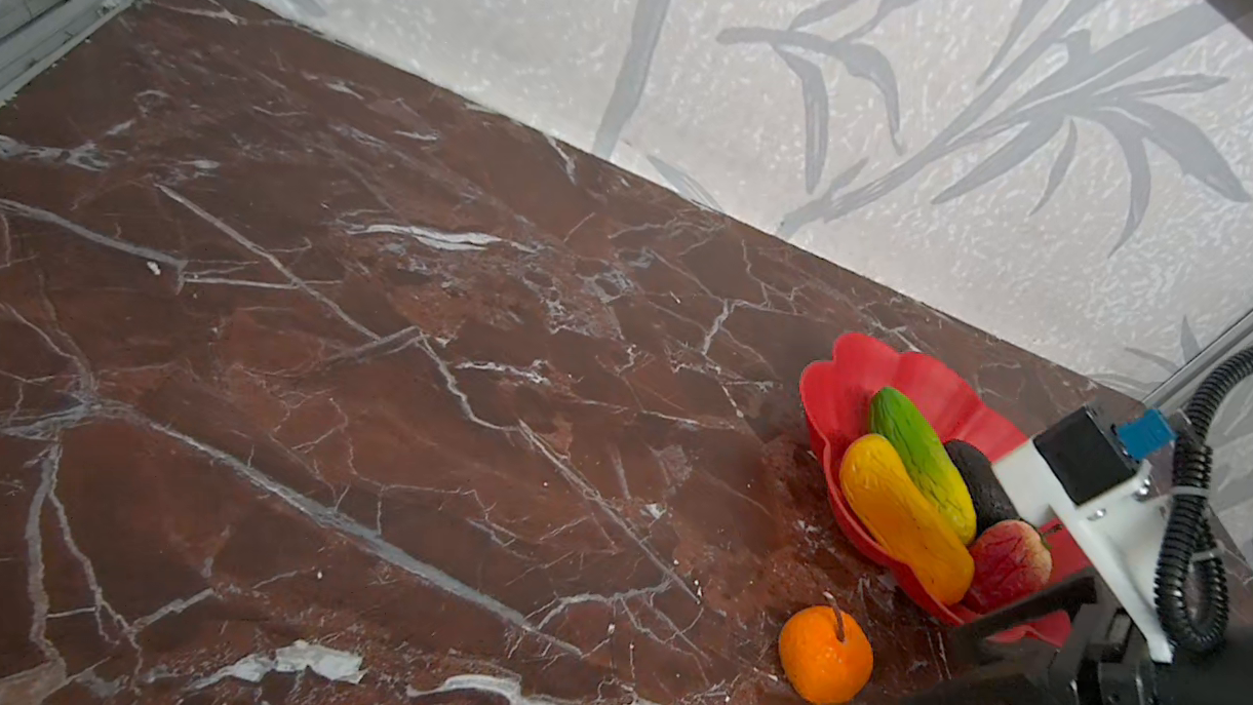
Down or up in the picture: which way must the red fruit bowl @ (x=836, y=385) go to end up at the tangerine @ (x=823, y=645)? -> Down
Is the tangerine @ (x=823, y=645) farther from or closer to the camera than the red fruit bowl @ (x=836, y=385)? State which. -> Closer
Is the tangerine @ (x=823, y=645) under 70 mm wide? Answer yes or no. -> Yes
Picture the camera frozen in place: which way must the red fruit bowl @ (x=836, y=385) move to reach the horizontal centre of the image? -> Left
